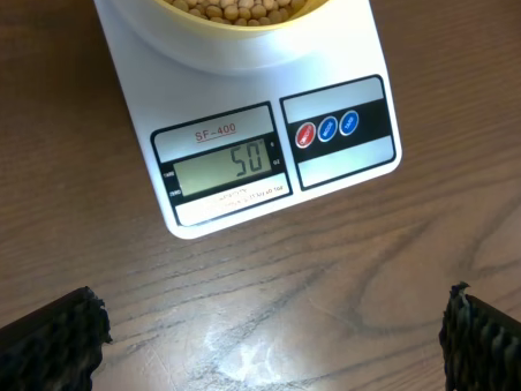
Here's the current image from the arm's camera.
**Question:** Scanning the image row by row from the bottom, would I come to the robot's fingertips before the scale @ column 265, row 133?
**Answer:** Yes.

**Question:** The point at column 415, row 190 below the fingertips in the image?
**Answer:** No.

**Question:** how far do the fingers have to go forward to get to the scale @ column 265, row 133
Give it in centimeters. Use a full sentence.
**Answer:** Along the gripper's pointing direction, the scale @ column 265, row 133 lies ahead of the fingertips by 13.2 centimeters.

